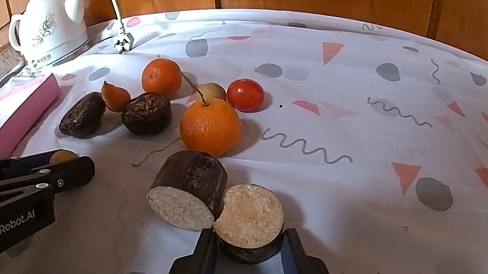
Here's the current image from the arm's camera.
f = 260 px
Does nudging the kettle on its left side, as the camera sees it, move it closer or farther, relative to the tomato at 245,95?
closer

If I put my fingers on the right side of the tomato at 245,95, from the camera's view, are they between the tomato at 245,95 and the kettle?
no

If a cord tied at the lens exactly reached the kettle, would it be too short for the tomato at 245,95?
no

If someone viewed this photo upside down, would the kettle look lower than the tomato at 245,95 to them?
yes

